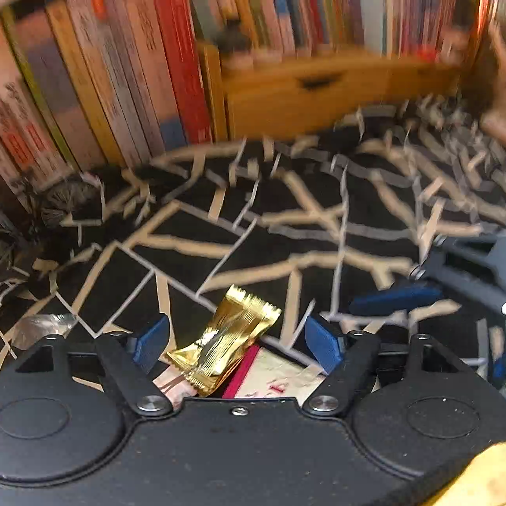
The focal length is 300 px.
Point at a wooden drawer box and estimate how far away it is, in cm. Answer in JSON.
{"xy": [303, 94], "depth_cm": 26.7}
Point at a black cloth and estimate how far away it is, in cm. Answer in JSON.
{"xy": [280, 243], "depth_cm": 23.2}
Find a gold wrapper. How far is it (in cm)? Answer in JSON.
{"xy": [230, 342], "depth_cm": 17.9}
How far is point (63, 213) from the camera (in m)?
0.223
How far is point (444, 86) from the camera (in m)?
0.358
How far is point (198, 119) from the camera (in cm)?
25.0
